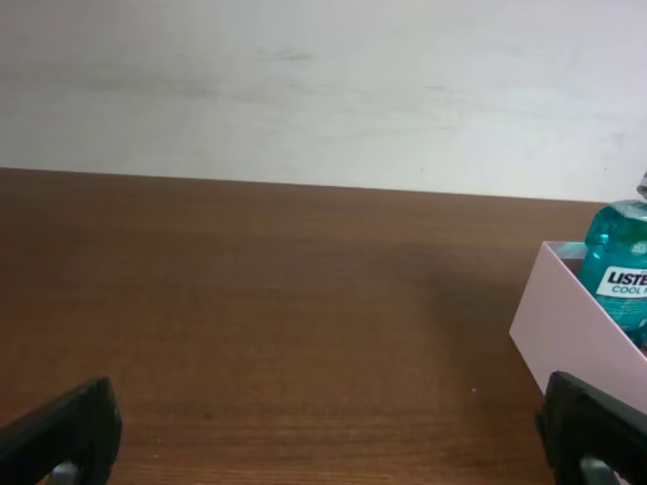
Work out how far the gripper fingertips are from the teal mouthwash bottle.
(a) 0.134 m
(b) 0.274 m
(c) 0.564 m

b

